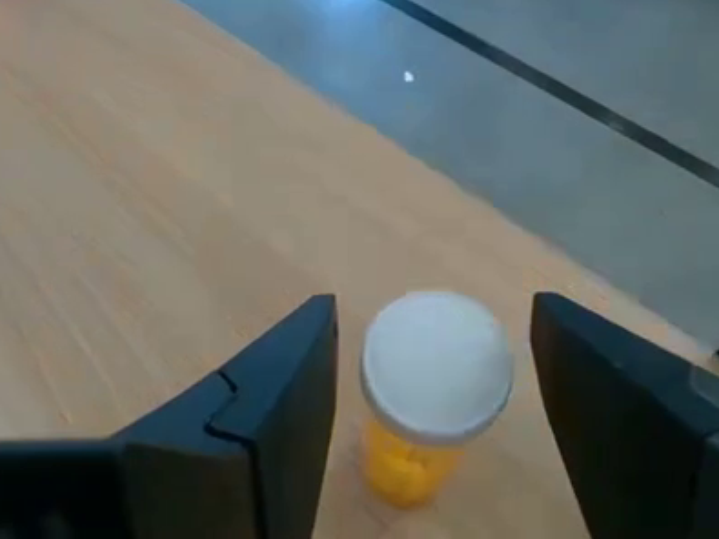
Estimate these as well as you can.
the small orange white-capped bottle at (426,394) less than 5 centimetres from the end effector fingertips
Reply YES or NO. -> YES.
